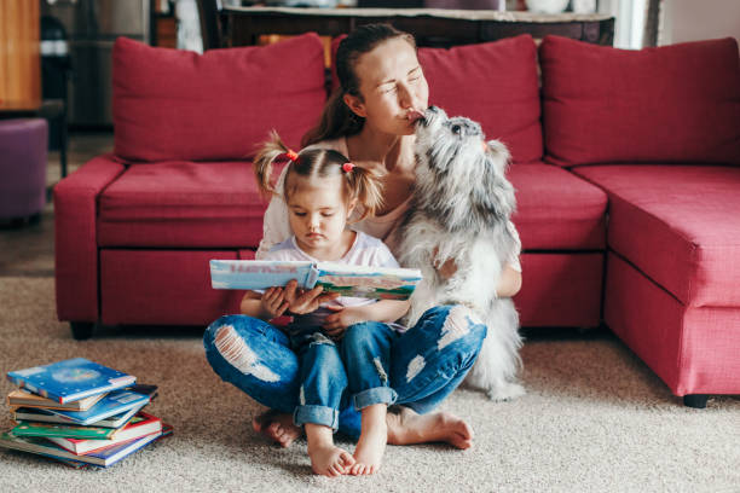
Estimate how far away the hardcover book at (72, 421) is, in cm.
159.3
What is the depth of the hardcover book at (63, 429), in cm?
156.9
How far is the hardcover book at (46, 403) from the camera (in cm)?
157.7
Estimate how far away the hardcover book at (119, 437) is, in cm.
159.4
